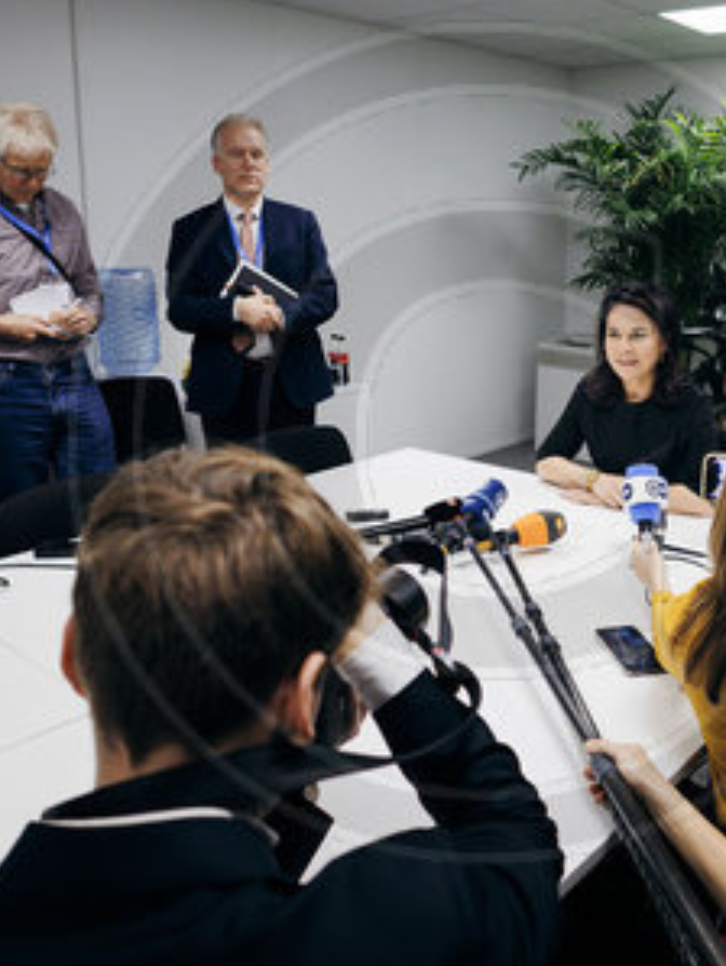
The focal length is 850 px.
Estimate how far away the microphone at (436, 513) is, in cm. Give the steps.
Edge pixels: (366, 540), (508, 489)
Actual size parallel to the image plane ≈ 31.1 cm
Apparent size = √((508 - 366)² + (540 - 489)²) = 151 px
Depth = focal length × actual size / apparent size = 850 × 31.1 / 151 = 175.1 cm
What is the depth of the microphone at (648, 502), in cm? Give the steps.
Edge pixels: (645, 463), (645, 537)
Actual size parallel to the image plane ≈ 15.3 cm
Apparent size = 537 - 463 = 74 px
Depth = focal length × actual size / apparent size = 850 × 15.3 / 74 = 175.7 cm
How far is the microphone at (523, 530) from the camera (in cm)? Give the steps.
Edge pixels: (479, 539), (565, 534)
Actual size parallel to the image plane ≈ 18.4 cm
Apparent size = √((565 - 479)² + (539 - 534)²) = 86 px
Depth = focal length × actual size / apparent size = 850 × 18.4 / 86 = 181.9 cm
